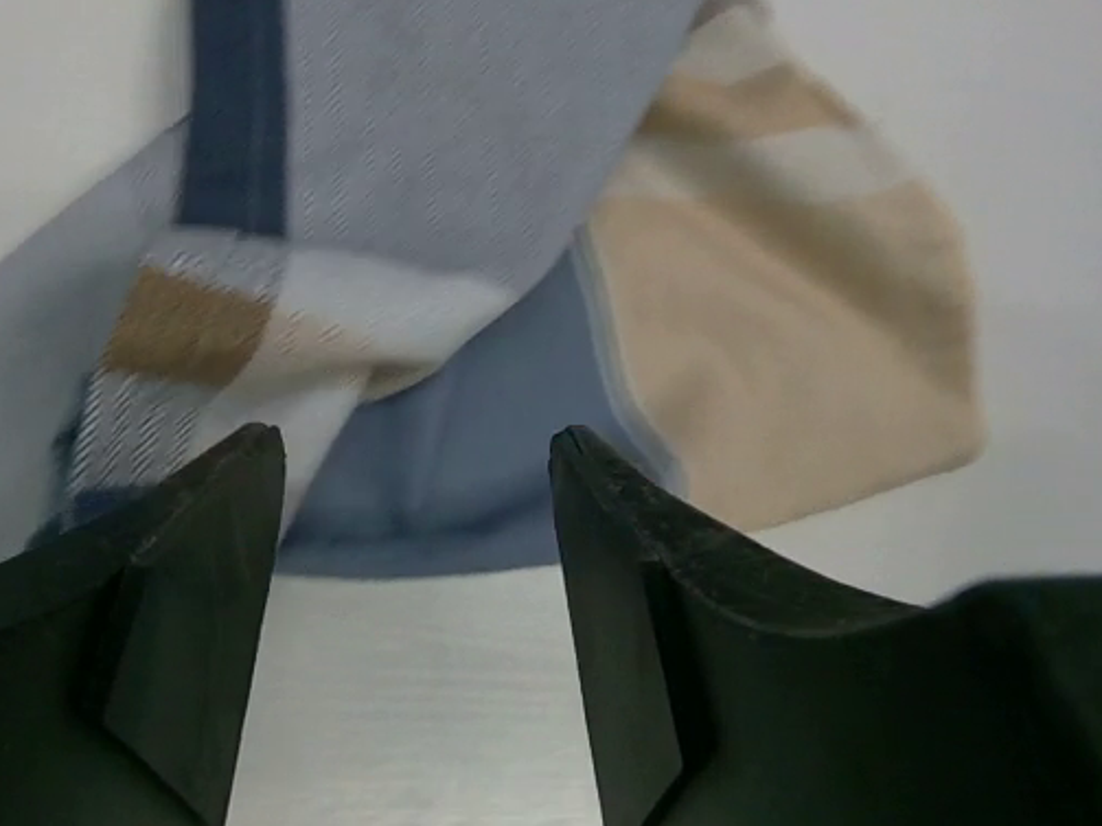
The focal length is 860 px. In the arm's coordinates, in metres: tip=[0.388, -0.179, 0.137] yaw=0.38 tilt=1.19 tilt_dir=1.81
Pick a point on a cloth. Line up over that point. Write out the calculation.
Cloth: at (467, 97)
Spot straight below the gripper: (305, 501)
Error right in the image ≈ 0.043 m
Error up in the image ≈ 0.126 m
Image right, in the arm's axes = (cos(yaw), sin(yaw)) = (cos(0.38), sin(0.38)) = (0.929, 0.371)
Image up, in the arm's axes = (-sin(yaw), cos(yaw)) = (-0.371, 0.929)
Move = error right × image right + error up × image up = 0.043 × (0.929, 0.371) + 0.126 × (-0.371, 0.929) = (-0.007, 0.133) m
New position = tip + move = (0.388, -0.179) + (-0.007, 0.133) = (0.381, -0.046) m
Length of the move = √((-0.007)² + 0.133²) = 0.133 m
Already lined up (within 0.02 m)? 0.133 ≥ 0.02, so no
